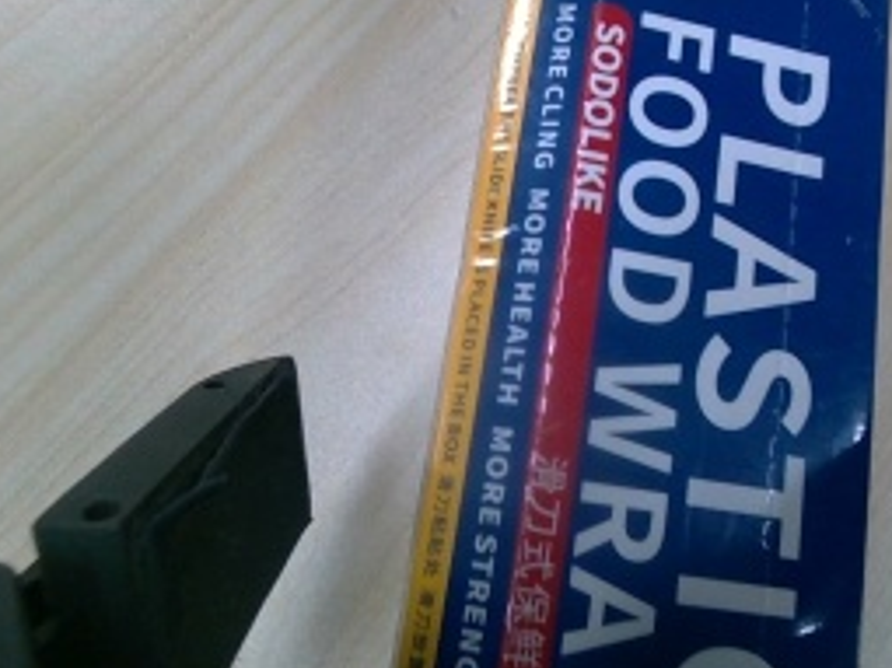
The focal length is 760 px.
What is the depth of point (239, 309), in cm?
13.8
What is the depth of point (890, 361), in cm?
14.3
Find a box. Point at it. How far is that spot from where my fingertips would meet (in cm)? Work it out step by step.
Where the fingertips would meet: at (600, 397), depth ≈ 11.4 cm
Box: at (631, 617), depth ≈ 7.9 cm
Ahead = object depth - fingertip depth = 7.9 - 11.4 = -3.5 cm
Right of the fingertips ≈ 0.0 cm
Down from the fingertips ≈ 2.1 cm
Straight-line distance = sqrt(ahead^2 + right^2 + down^2) = sqrt((-3.5)^2 + 0.0^2 + 2.1^2) = 4.1 cm
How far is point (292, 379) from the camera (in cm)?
9.2
